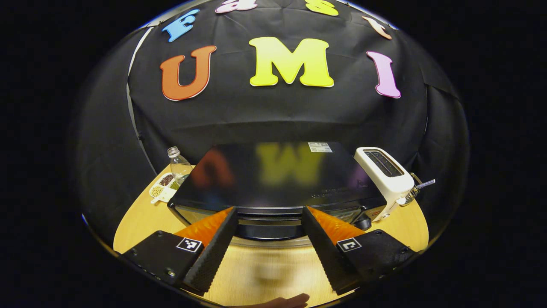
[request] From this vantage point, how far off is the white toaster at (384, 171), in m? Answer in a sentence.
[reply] From where the picture was taken, the white toaster at (384, 171) is about 0.238 m away.
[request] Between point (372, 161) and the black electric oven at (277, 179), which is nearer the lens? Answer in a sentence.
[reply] Between the black electric oven at (277, 179) and point (372, 161), the one more in the foreground is the black electric oven at (277, 179).
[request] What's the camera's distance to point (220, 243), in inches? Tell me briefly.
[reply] In camera coordinates, point (220, 243) has a depth of 3.3 in.
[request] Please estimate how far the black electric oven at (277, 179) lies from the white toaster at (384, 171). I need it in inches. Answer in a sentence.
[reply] A straight line from the black electric oven at (277, 179) to the white toaster at (384, 171) would be 10.2 in long.
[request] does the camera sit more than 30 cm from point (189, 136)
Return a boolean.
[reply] True
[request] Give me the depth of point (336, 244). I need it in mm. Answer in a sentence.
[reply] From where the picture was taken, point (336, 244) is about 65 mm away.
